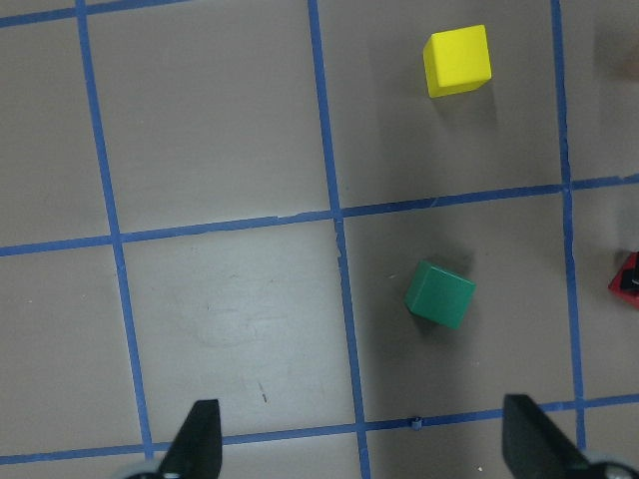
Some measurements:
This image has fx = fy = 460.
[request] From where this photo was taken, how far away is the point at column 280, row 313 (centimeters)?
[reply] 51.1 centimeters.
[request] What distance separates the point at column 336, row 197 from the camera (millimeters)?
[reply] 497 millimeters.
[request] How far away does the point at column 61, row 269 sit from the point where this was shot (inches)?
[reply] 20.1 inches.
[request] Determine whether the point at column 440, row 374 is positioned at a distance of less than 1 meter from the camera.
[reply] Yes.
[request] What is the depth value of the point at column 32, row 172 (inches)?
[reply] 19.7 inches.
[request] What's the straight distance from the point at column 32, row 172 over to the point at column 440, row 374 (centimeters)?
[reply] 49.9 centimeters.
